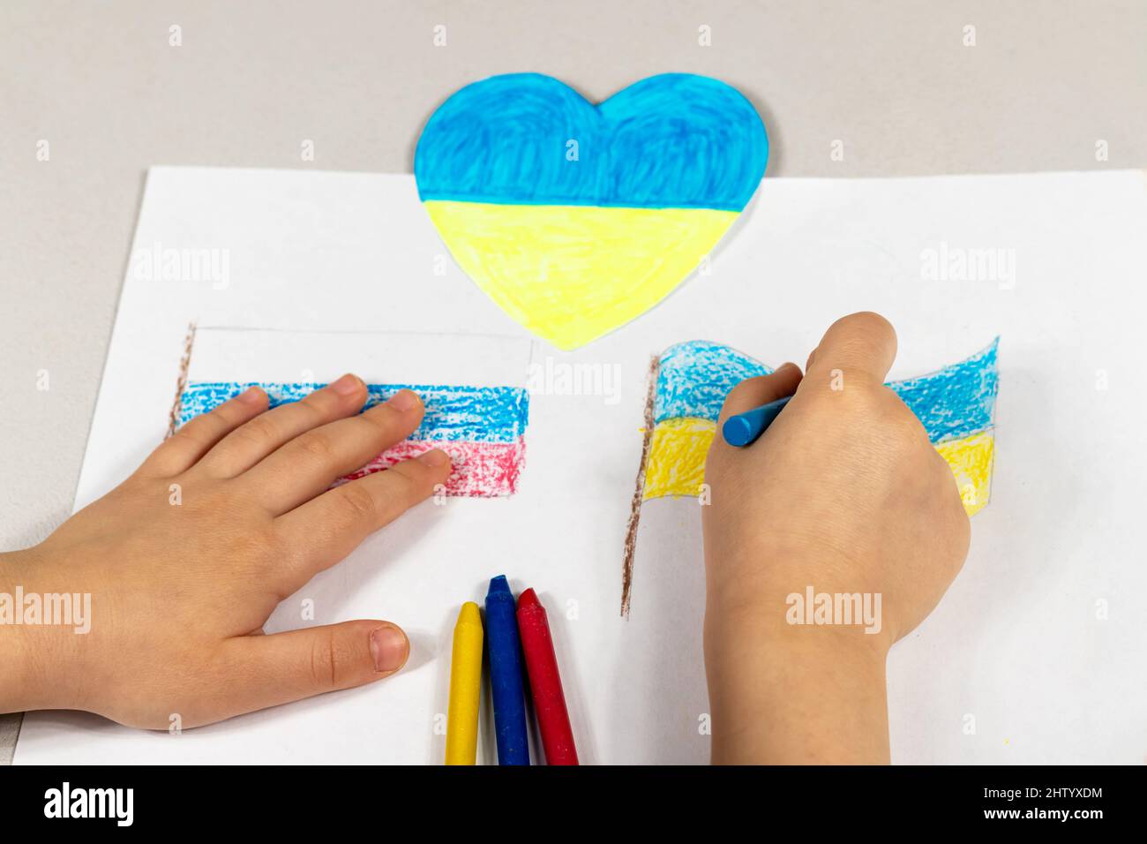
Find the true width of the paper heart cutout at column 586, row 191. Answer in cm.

The paper heart cutout at column 586, row 191: about 13.0 cm.

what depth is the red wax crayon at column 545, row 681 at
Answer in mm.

Estimated at 463 mm.

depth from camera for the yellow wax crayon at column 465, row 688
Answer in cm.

It's about 46.3 cm away.

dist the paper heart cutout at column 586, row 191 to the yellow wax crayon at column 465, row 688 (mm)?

Around 209 mm, point to point.

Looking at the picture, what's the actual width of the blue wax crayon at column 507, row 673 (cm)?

Something like 0.9 cm.

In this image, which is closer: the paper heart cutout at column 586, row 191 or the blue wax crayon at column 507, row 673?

the blue wax crayon

